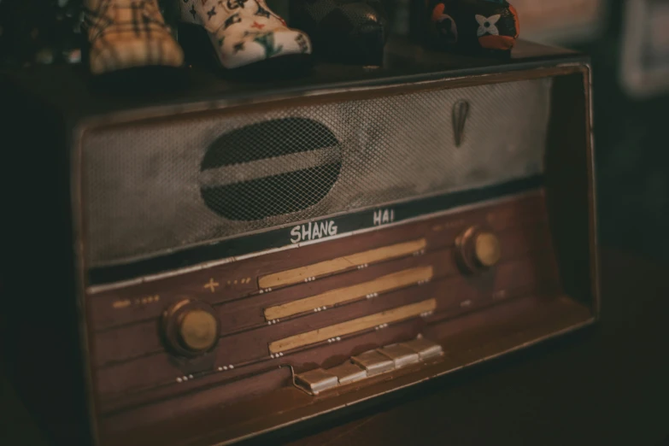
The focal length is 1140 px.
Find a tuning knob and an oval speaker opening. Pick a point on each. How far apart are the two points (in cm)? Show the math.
Tuning knob: pixel (190, 327), depth ~ 57.9 cm
Oval speaker opening: pixel (270, 169), depth ~ 60.0 cm
Difference across the image ~ 9.1 cm
Depth difference = 60.0 - 57.9 = 2.1 cm
Straight-line distance = sqrt(difference across the image**2 + depth difference**2) = sqrt(9.1**2 + 2.1**2) = 9.3 cm
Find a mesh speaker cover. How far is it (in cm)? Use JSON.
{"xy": [297, 164], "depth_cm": 60.9}
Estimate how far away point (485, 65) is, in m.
0.641
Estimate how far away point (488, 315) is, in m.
0.700
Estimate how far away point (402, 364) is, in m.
0.640
